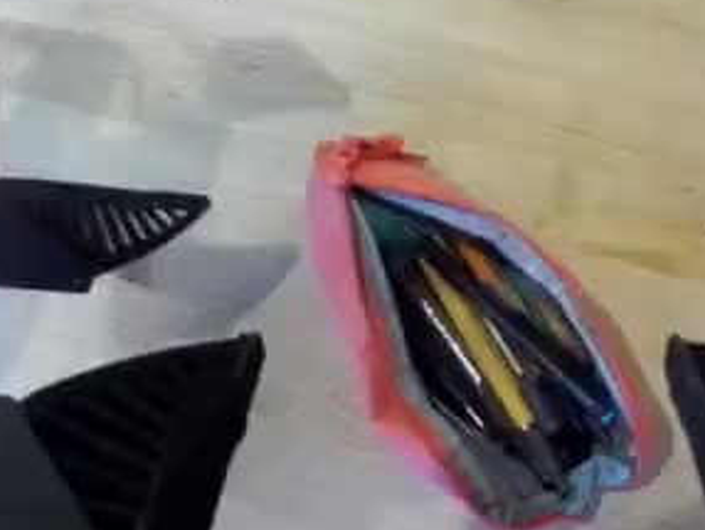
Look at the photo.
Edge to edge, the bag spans 10.7 cm.
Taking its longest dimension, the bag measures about 20.4 cm.
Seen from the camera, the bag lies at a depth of 42.6 cm.
